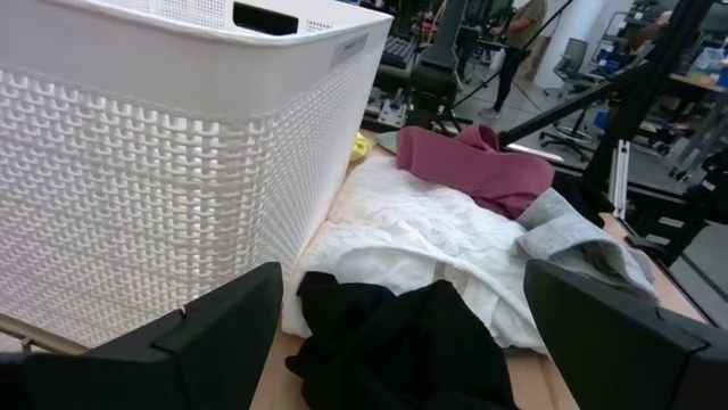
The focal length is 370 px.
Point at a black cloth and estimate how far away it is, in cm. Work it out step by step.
Pixel: (400, 352)
Edges: (306, 341), (493, 341)
Span in the image = 493 − 306 = 187 px
Physical span ≈ 12.9 cm
Distance = focal length × physical span / span in the image = 370 × 12.9 / 187 = 25.5 cm
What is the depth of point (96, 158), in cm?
11.2
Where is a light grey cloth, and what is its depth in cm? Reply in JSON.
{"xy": [564, 240], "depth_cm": 26.4}
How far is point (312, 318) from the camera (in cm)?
25.5
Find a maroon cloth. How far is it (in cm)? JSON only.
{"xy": [461, 163], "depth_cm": 44.5}
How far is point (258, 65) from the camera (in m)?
0.102
